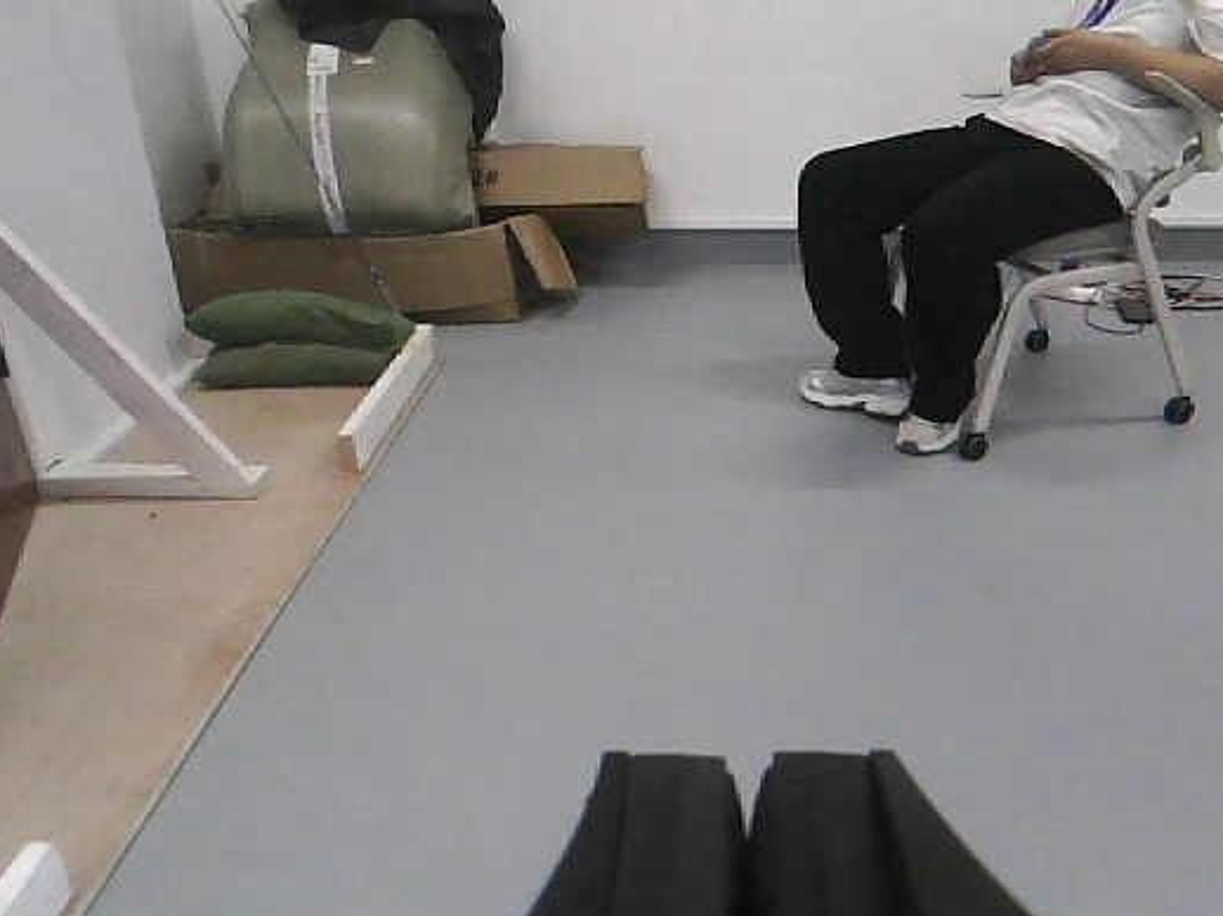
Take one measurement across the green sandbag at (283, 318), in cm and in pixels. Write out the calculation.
Actual span ≈ 47.4 cm
Opposite edges: (185, 317), (407, 320)
Apparent span = sqrt((407 - 185)^2 + (320 - 317)^2) = 222 px
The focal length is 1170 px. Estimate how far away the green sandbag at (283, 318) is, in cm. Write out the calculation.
Distance = focal length * actual span / apparent span = 1170 * 47.4 / 222 = 249.8 cm
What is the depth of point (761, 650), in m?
1.737
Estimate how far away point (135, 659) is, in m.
1.694
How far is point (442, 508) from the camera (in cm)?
214.4
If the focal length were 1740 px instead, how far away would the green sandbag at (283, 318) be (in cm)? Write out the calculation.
Distance = focal length * actual span / apparent span = 1740 * 47.4 / 222 = 371.5 cm
